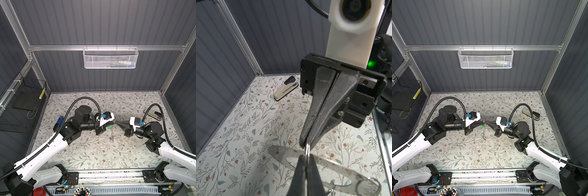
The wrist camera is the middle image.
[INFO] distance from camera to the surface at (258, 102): 63.9cm
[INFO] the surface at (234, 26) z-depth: 67.2cm
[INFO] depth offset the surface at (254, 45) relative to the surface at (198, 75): 20.2cm
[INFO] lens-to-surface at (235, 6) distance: 61.3cm
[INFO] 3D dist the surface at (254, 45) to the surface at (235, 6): 19.5cm
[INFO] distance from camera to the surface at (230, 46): 68.5cm
